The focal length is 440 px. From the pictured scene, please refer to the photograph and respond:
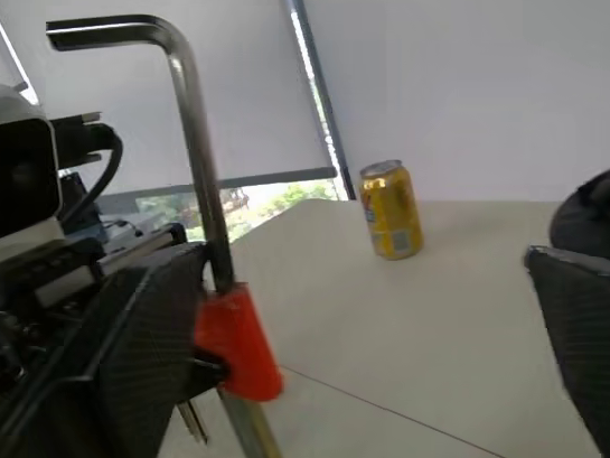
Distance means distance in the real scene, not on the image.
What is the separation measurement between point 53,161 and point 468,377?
300mm

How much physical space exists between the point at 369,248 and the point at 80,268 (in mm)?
487

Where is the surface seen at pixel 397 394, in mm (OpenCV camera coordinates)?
(71, 126, 331)

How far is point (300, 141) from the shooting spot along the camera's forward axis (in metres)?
1.05

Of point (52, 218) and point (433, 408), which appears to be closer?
point (52, 218)

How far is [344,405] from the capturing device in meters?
0.34

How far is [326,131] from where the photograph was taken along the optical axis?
97.1 centimetres

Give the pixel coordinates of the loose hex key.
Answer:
(196, 149)

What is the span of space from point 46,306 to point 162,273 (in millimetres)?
90

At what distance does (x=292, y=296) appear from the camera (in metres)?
0.55

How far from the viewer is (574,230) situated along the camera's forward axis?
38.9 cm

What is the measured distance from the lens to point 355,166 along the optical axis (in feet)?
3.26

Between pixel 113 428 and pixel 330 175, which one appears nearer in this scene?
pixel 113 428

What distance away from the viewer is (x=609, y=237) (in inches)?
14.06

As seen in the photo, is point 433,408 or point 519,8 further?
point 519,8

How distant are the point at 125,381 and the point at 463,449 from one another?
0.27 metres

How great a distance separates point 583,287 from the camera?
0.08 meters

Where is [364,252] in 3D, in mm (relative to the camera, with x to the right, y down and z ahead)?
(81, 32, 602)
